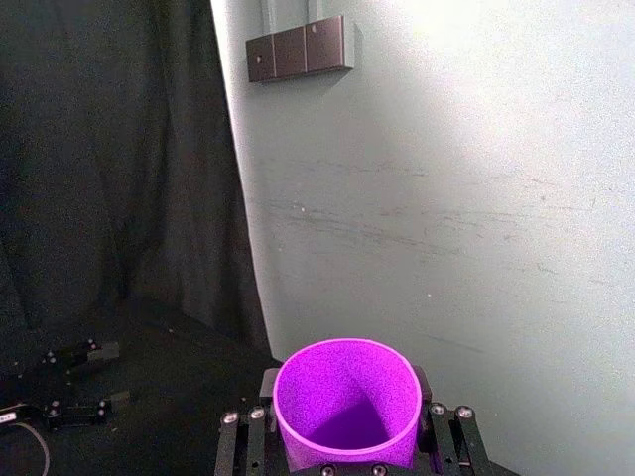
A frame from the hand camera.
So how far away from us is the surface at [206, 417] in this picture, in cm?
roughly 51.6 cm
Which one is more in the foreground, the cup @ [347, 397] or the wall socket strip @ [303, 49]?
the cup
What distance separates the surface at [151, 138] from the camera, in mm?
roughly 880 mm
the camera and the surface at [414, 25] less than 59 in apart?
yes
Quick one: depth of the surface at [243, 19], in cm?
roughly 88.3 cm
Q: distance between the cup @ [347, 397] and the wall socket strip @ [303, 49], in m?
roughly 0.760 m
